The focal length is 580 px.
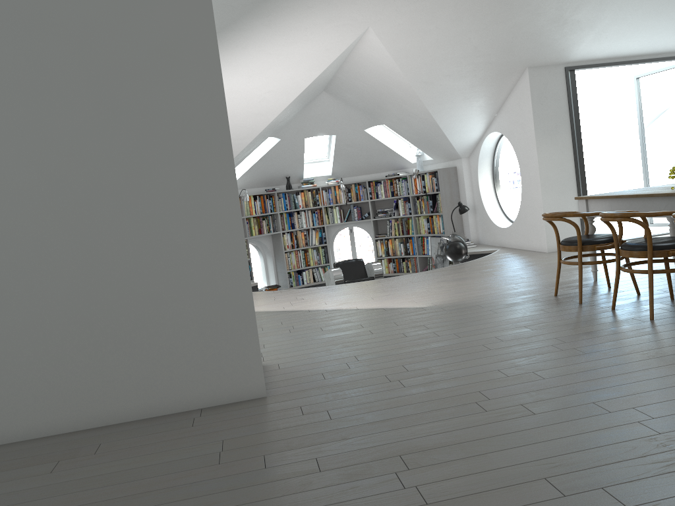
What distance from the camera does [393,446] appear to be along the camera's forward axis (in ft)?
8.08

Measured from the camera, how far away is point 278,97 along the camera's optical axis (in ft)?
23.7

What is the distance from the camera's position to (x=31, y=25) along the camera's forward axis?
3042 mm

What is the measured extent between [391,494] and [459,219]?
8.45 meters

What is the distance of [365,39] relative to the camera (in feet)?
22.1

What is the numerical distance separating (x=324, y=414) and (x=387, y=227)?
29.2ft

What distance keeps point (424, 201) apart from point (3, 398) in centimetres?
850

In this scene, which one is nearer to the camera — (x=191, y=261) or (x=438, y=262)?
(x=191, y=261)

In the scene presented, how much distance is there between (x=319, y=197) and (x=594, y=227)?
6.81m

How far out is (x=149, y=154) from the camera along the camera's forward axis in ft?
10.4

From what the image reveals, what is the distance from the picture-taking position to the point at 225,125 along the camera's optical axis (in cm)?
323

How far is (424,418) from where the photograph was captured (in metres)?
2.72

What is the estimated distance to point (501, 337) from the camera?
3.94 meters

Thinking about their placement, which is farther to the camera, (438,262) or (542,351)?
(438,262)

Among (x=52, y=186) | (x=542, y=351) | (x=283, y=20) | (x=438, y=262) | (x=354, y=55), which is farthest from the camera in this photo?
(x=438, y=262)

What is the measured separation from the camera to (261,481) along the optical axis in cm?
230

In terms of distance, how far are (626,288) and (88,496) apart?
4.37m

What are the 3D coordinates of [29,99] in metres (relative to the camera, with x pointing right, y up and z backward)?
(-1.61, 0.71, -3.05)

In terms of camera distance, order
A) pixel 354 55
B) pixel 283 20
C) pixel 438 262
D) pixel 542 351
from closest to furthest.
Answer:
1. pixel 542 351
2. pixel 283 20
3. pixel 354 55
4. pixel 438 262

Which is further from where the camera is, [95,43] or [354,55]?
[354,55]

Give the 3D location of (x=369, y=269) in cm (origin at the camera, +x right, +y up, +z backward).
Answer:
(53, -56, -964)

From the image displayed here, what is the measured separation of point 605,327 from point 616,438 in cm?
172

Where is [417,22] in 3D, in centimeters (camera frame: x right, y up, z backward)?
(88, 233, -640)
